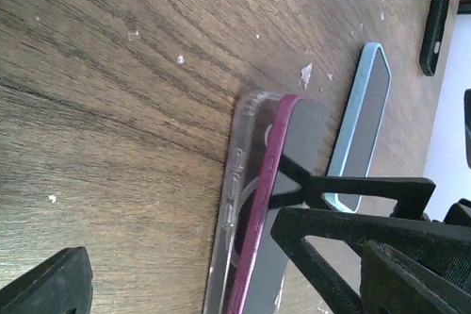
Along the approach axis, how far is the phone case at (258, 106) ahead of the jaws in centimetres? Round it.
10cm
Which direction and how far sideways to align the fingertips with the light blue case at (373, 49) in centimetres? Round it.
right 13cm
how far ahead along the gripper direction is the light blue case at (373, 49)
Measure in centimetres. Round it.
25cm
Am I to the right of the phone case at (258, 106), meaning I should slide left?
no
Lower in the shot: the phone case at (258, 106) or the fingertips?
the fingertips
